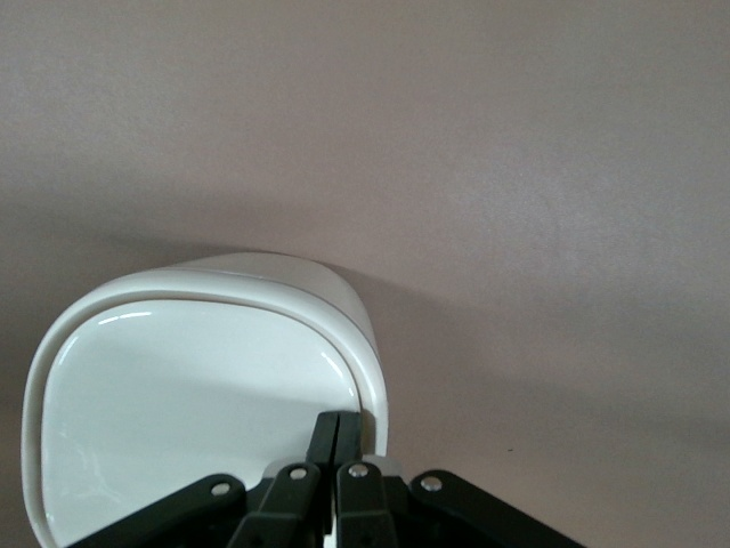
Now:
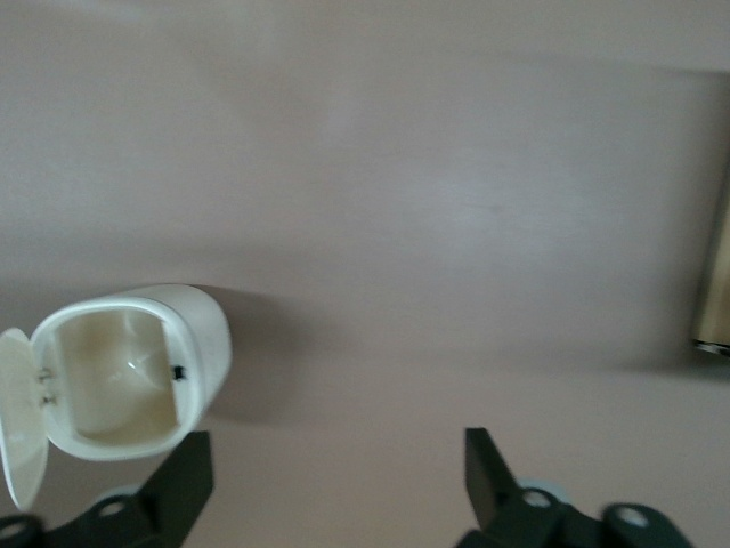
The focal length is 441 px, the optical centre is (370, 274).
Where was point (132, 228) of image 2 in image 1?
[234, 150]
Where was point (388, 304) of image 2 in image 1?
[633, 341]
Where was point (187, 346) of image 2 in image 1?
[382, 410]
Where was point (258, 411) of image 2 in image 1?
hidden
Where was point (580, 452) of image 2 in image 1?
out of view
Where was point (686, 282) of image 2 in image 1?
out of view
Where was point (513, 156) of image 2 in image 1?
out of view
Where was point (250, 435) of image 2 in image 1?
hidden
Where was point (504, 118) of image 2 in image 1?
out of view
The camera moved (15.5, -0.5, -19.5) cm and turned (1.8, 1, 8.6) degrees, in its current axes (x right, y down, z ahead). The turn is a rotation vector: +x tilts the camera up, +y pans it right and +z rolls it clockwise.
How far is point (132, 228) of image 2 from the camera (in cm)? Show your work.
Match in image 1: (234, 150)
Lens distortion: small
With the camera's turn undone = (234, 150) rotated by (-1.8, -1, -8.6) degrees = (211, 186)
Shift in x = 211 − 132 = 79 px
Pixels from centre = 211 − 370 = -159 px
Depth = (focal length × move right − pixels from centre × move ahead) ÷ shift = (441 × 15.5 − (-159) × (-19.5)) ÷ 79 = (6835.5 − 3100.5) ÷ 79 = 3735 ÷ 79 = 47.3 cm
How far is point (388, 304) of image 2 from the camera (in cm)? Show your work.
Match in image 1: (633, 341)
Lens distortion: small
With the camera's turn undone = (633, 341) rotated by (-1.8, -1, -8.6) degrees = (632, 315)
Shift in x = 632 − 388 = 244 px
Pixels from centre = 632 − 370 = 262 px
Depth = (focal length × move right − pixels from centre × move ahead) ÷ shift = (441 × 15.5 − 262 × (-19.5)) ÷ 244 = (6835.5 − (-5109)) ÷ 244 = 11944.5 ÷ 244 = 49.0 cm
